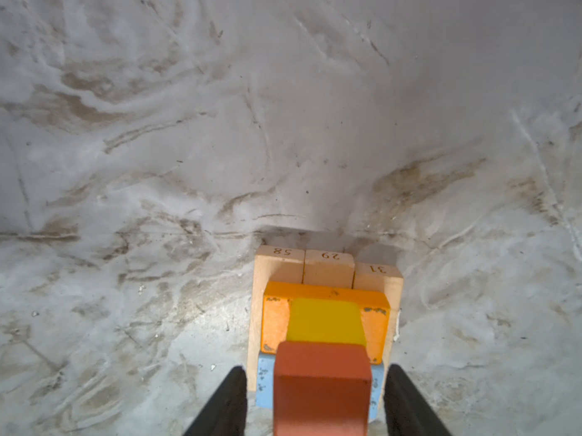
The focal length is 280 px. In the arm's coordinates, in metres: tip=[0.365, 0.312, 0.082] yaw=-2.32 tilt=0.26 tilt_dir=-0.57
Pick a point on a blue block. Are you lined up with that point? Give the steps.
Blue block: pixel (265, 366)
Where the gripper would land: (313, 383)
Gap right in the picture ~ -0.025 m
Gap up in the picture ~ -0.020 m, ignoring height (the point only appears above the landing spot because of the viewpoint)
Picture right, in the arm's axes = (cos(yaw), sin(yaw)) = (cos(-2.32), sin(-2.32)) = (-0.681, -0.732)
Picture up, in the arm's axes = (-sin(yaw), cos(yaw)) = (0.732, -0.681)
Move = gap right * picture right + gap up * picture up = -0.025 * (-0.681, -0.732) + (-0.020) * (0.732, -0.681) = (0.002, 0.032) m
New position = tip + move = (0.365, 0.312) + (0.002, 0.032) = (0.367, 0.344) m
Length of the move = sqrt(0.002**2 + 0.032**2) = 0.032 m
Lined up (within 0.02 m)? 0.032 >= 0.02, so no
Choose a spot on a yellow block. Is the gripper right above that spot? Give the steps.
Yellow block: pixel (323, 321)
Where the gripper would land: (313, 383)
Gap right in the picture ~ 0.003 m
Gap up in the picture ~ 0.011 m
Picture right, in the arm's axes = (cos(yaw), sin(yaw)) = (cos(-2.32), sin(-2.32)) = (-0.681, -0.732)
Picture up, in the arm's axes = (-sin(yaw), cos(yaw)) = (0.732, -0.681)
Move = gap right * picture right + gap up * picture up = 0.003 * (-0.681, -0.732) + 0.011 * (0.732, -0.681) = (0.006, -0.010) m
New position = tip + move = (0.365, 0.312) + (0.006, -0.010) = (0.371, 0.302) m
Length of the move = sqrt(0.006**2 + (-0.010)**2) = 0.012 m
Lined up (within 0.02 m)? 0.012 < 0.02, so yes
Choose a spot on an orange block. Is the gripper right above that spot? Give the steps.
Orange block: pixel (323, 376)
Where the gripper would land: (313, 383)
Gap right in the picture ~ 0.003 m
Gap up in the picture ~ 0.011 m
Picture right, in the arm's axes = (cos(yaw), sin(yaw)) = (cos(-2.32), sin(-2.32)) = (-0.681, -0.732)
Picture up, in the arm's axes = (-sin(yaw), cos(yaw)) = (0.732, -0.681)
Move = gap right * picture right + gap up * picture up = 0.003 * (-0.681, -0.732) + 0.011 * (0.732, -0.681) = (0.006, -0.010) m
New position = tip + move = (0.365, 0.312) + (0.006, -0.010) = (0.371, 0.302) m
Length of the move = sqrt(0.006**2 + (-0.010)**2) = 0.012 m
Lined up (within 0.02 m)? 0.012 < 0.02, so yes
